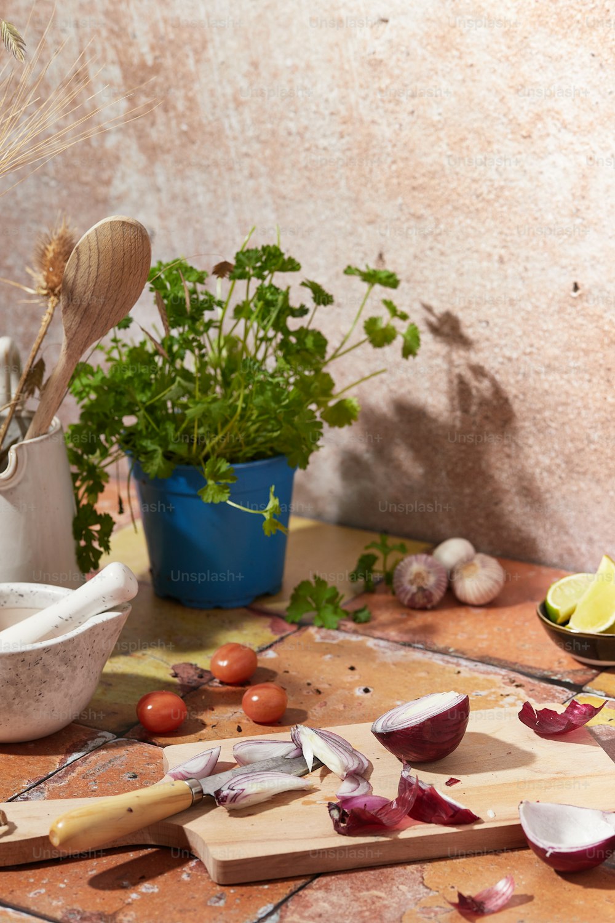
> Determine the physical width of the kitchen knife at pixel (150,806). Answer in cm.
2.0 cm
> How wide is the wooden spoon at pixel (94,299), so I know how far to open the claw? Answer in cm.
5.0 cm
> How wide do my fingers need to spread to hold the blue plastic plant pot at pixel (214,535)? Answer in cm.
12.0 cm
